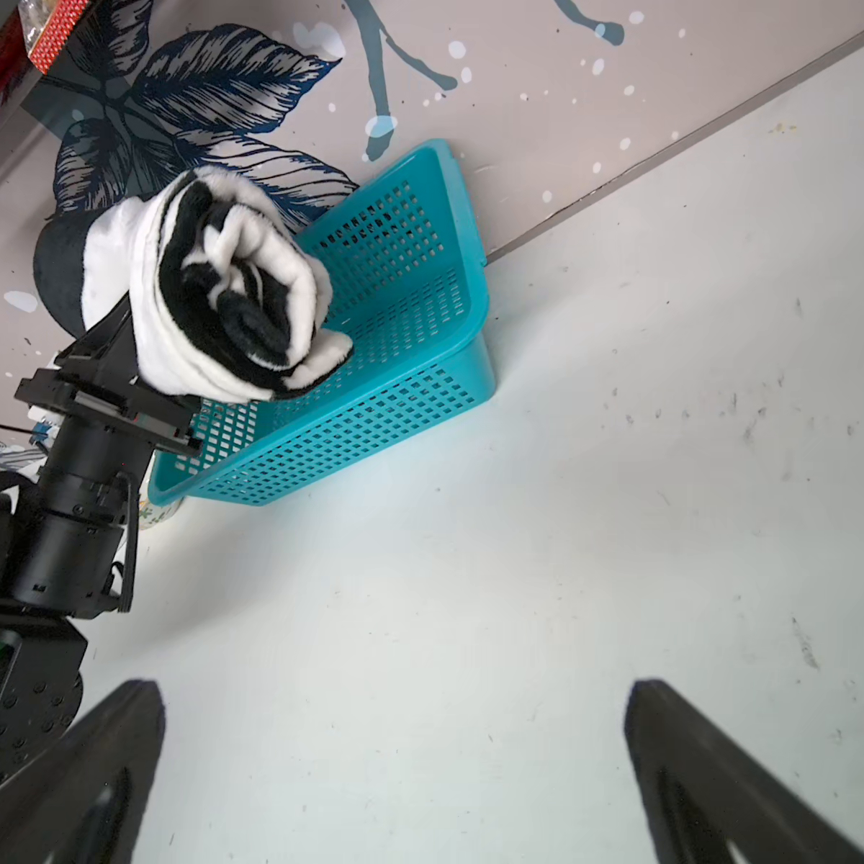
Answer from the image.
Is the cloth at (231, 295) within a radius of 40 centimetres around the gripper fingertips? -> yes
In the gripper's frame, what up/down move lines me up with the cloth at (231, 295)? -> 3.1 centimetres up
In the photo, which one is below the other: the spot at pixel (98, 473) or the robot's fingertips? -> the robot's fingertips
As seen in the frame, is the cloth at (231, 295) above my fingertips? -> yes
